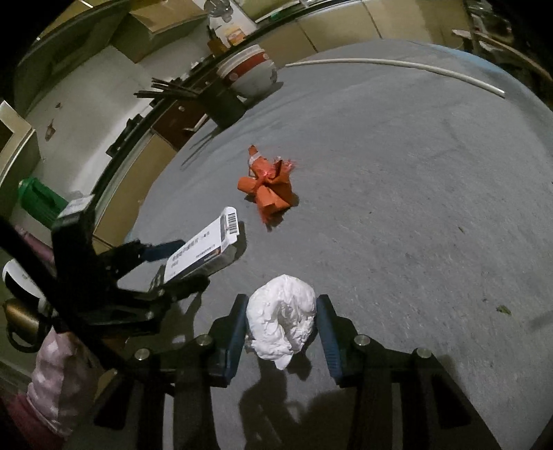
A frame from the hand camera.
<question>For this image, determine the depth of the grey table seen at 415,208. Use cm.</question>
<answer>11.8 cm</answer>
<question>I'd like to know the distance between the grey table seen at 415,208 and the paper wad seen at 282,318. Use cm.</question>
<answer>10.8 cm</answer>
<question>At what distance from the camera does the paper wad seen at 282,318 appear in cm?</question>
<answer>10.4 cm</answer>
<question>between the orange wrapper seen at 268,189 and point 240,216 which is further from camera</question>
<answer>Point 240,216</answer>
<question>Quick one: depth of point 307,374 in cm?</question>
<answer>11.1 cm</answer>
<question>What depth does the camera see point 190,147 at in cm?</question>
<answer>48.6 cm</answer>
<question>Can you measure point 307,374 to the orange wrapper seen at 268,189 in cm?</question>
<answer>14.3 cm</answer>
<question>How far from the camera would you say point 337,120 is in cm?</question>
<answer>20.3 cm</answer>
